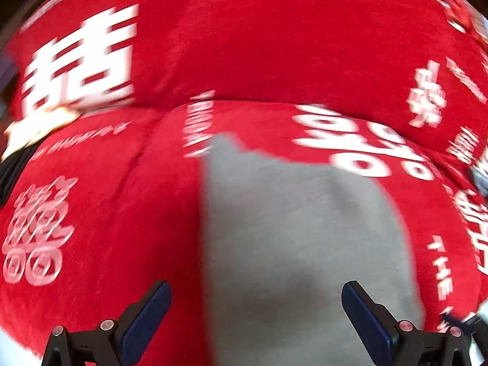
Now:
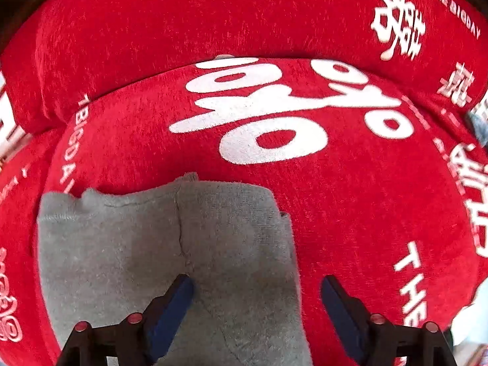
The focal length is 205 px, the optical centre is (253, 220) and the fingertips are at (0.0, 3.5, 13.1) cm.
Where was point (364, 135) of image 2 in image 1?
[405, 174]
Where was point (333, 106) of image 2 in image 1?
[386, 154]
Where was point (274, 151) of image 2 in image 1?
[362, 171]
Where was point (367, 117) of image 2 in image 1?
[405, 164]
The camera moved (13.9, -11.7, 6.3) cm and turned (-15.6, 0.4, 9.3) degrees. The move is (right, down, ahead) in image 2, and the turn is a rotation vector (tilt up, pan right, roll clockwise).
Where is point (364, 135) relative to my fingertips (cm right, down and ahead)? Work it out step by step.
Same point in image 1: (405, 174)
Lens distortion: too large to triangulate
Depth ~ 22.3 cm
Right of the camera ~ 14.5 cm
Down from the camera ~ -11.2 cm
Offset = (right, down, depth) - fingertips = (14.5, -11.2, 22.3) - (0.0, 3.5, 13.1) = (14.5, -14.7, 9.2) cm
Is that point where the fingertips would close? no
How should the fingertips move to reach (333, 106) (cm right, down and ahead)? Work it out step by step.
Same point in image 1: (386, 154)
Lens distortion: too large to triangulate
Depth ~ 23.5 cm
Right of the camera ~ 11.0 cm
Down from the camera ~ -15.8 cm
Offset = (right, down, depth) - fingertips = (11.0, -15.8, 23.5) - (0.0, 3.5, 13.1) = (11.0, -19.3, 10.4) cm
Is that point where the fingertips would close? no
